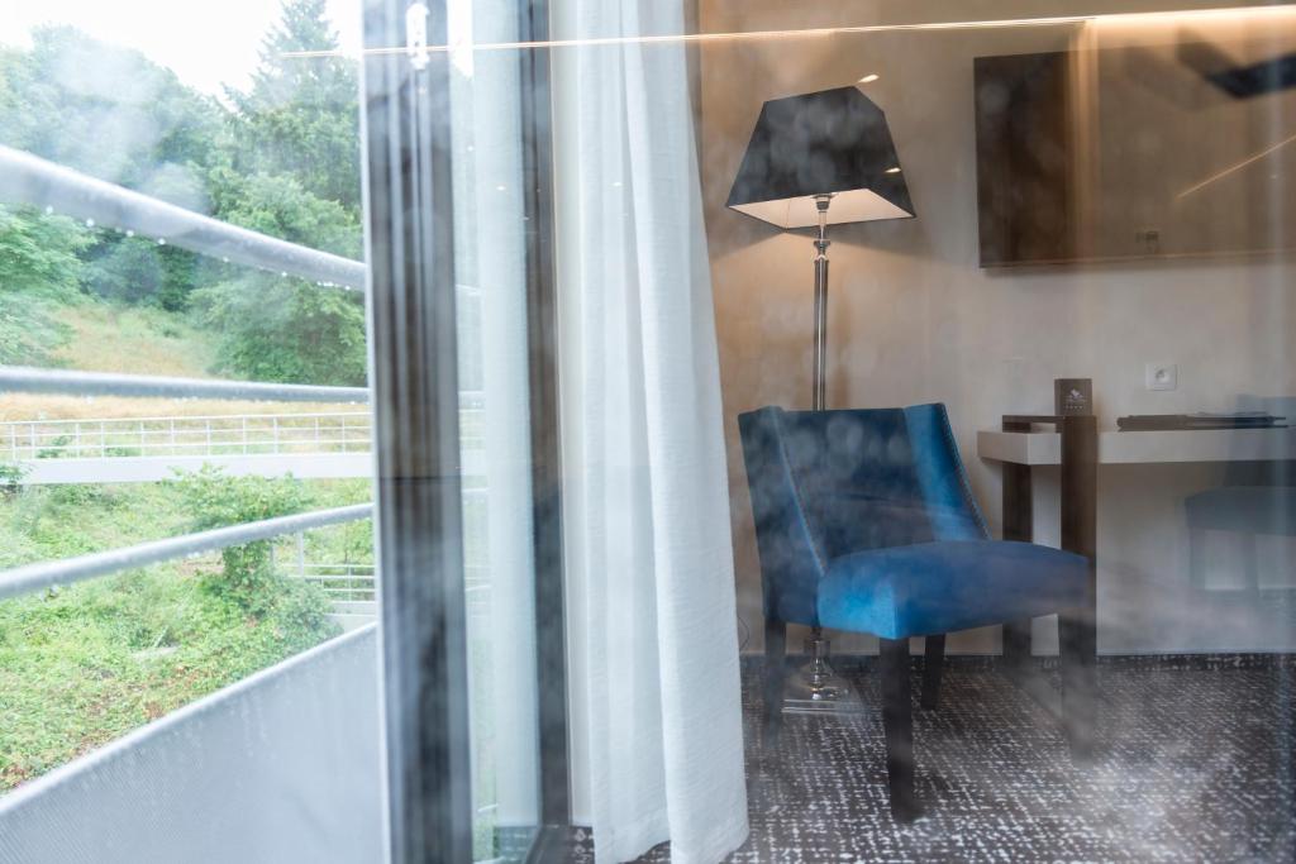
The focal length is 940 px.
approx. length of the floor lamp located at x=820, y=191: 4.6 feet
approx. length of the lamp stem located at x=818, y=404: 3.7 feet
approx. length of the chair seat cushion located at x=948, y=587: 2.0 feet
